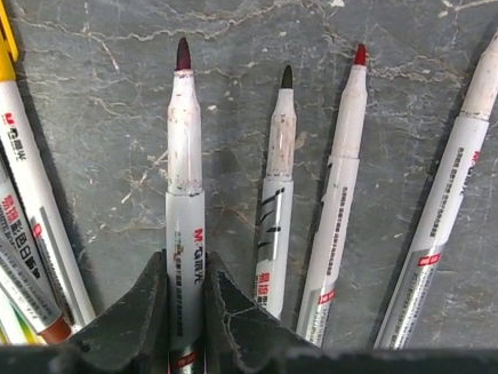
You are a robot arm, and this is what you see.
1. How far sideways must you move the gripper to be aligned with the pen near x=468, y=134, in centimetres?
About 9.1 centimetres to the right.
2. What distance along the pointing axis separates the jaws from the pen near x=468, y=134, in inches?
1.1 inches.
